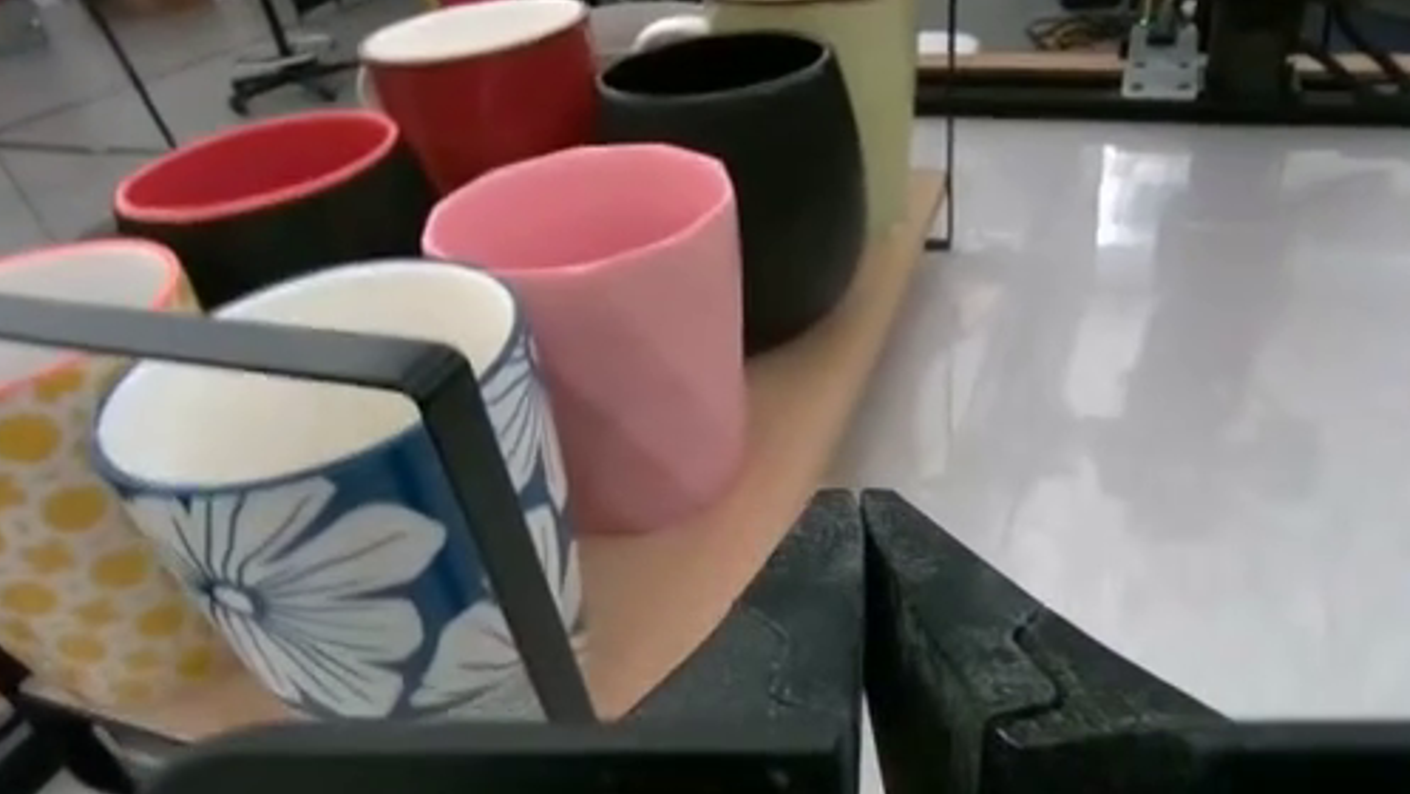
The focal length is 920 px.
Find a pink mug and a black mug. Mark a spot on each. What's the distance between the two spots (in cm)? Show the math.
Pink mug: pixel (600, 225), depth ≈ 30.0 cm
Black mug: pixel (787, 148), depth ≈ 31.9 cm
Difference in the image plane ≈ 6.8 cm
Depth difference = 31.9 - 30.0 = 1.9 cm
Straight-line distance = sqrt(difference in the image plane^2 + depth difference^2) = sqrt(6.8^2 + 1.9^2) = 7.1 cm
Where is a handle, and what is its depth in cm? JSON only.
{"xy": [421, 370], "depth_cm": 12.3}
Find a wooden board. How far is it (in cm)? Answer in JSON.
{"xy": [668, 577], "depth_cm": 27.1}
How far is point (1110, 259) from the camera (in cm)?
50.4
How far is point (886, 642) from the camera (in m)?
0.085
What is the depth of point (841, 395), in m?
0.344
